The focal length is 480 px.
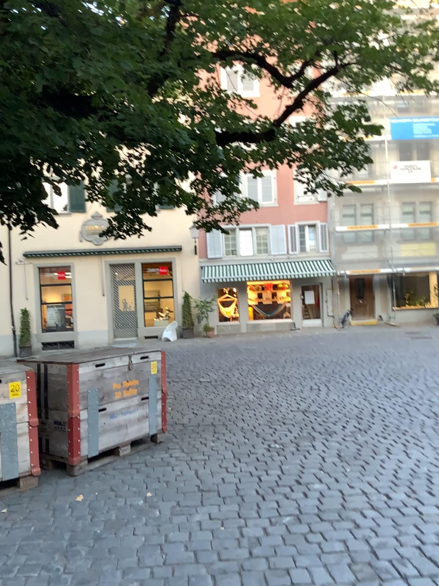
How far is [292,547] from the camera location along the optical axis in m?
2.78

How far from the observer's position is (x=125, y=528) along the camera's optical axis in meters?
3.06

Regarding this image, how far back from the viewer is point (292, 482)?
3678 mm

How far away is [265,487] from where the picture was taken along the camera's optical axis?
3615 millimetres

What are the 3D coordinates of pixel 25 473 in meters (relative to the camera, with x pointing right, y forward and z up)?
(-1.52, 3.80, -1.47)

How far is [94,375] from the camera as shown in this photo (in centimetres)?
434

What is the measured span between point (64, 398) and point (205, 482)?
143 cm

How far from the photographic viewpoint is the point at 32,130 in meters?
4.02

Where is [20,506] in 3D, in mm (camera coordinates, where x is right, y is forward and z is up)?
(-1413, 3461, -1564)

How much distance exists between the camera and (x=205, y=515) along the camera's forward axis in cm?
321

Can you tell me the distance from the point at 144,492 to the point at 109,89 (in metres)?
3.01

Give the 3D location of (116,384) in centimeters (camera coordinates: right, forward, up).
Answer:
(-96, 459, -93)

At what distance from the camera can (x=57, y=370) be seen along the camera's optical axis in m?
4.27

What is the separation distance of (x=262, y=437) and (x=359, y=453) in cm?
97

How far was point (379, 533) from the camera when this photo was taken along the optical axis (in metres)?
2.89

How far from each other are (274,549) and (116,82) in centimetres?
328
